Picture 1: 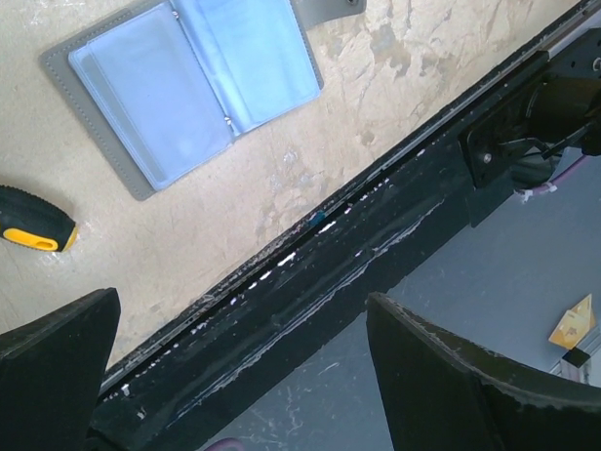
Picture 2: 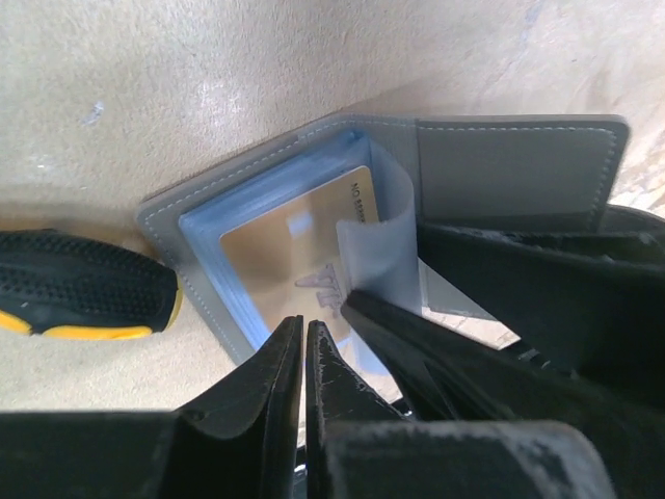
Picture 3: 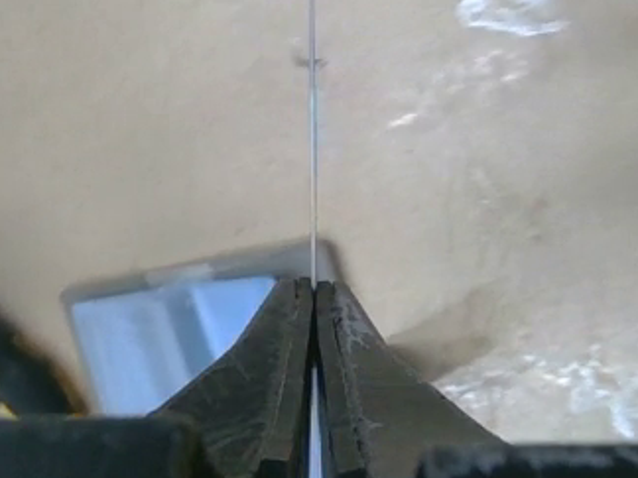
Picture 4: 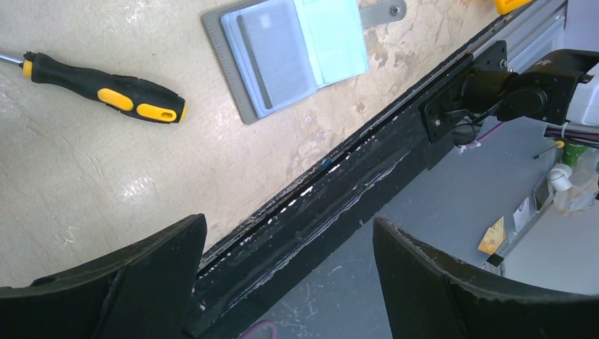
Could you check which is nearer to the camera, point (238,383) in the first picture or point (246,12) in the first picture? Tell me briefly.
The nearer one is point (246,12) in the first picture.
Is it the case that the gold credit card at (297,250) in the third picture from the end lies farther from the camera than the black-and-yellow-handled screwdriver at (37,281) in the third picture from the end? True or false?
true
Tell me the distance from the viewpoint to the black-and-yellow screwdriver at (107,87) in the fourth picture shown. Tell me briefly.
About 21.5 cm.
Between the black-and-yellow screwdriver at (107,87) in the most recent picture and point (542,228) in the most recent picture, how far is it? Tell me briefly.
My estimate is 103.4 cm.
